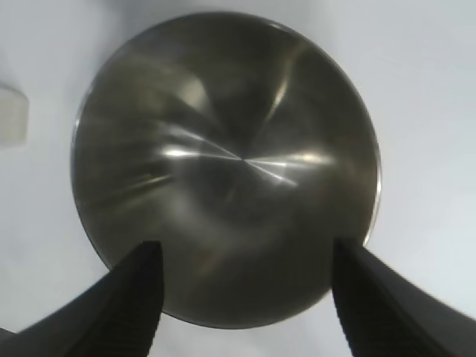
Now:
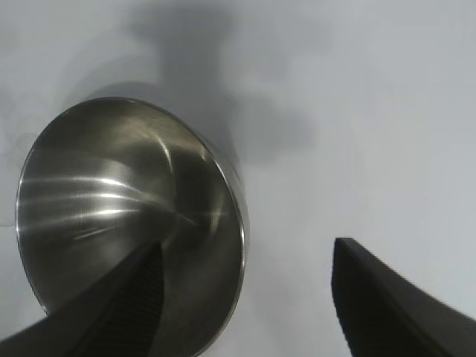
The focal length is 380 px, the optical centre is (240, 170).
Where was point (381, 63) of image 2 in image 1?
out of view
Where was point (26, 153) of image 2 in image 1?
out of view
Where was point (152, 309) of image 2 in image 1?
on the gripper
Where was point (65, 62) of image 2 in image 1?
out of view
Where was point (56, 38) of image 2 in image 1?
out of view
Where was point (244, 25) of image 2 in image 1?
out of view
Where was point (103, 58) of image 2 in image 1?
out of view
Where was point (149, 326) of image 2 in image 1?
on the gripper
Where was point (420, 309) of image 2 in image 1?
on the gripper
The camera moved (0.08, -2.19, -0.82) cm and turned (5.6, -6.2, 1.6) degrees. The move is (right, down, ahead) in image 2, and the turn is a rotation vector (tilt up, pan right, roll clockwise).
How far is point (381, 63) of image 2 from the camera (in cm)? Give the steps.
Same point in image 1: out of view, so can't triangulate
Estimated depth ≈ 30.8 cm
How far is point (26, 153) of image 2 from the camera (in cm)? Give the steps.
Same point in image 1: out of view, so can't triangulate
Estimated depth ≈ 41.7 cm
